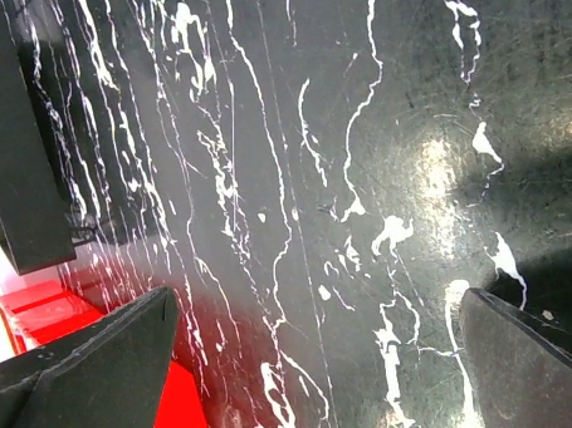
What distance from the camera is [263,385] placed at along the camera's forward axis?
28.4cm

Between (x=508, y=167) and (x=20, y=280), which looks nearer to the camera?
(x=508, y=167)

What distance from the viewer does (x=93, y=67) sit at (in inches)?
14.19

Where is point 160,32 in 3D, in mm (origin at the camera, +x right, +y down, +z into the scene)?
(-65, -95, 266)

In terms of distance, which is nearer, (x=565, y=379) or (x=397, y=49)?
(x=565, y=379)

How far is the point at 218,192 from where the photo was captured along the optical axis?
0.263m

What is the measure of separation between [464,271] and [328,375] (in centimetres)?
10.3

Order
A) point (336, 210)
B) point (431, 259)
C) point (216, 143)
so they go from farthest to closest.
point (216, 143) > point (336, 210) > point (431, 259)

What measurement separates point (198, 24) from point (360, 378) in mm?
176

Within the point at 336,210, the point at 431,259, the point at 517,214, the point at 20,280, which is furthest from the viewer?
the point at 20,280

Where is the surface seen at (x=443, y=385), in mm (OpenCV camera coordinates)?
(56, 61, 168)

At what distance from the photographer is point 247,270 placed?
260 millimetres

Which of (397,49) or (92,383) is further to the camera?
(397,49)

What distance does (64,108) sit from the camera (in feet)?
1.467

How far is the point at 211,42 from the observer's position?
0.747 ft

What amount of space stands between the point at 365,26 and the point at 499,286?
0.090m

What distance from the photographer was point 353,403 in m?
0.216

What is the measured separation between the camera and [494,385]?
0.115 meters

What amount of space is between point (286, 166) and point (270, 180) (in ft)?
0.047

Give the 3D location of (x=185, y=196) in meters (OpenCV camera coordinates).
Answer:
(-0.059, -0.010, 0.296)

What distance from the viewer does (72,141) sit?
45.6cm

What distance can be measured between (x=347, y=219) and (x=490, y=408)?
8.7 cm

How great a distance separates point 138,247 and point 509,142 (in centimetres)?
32.1
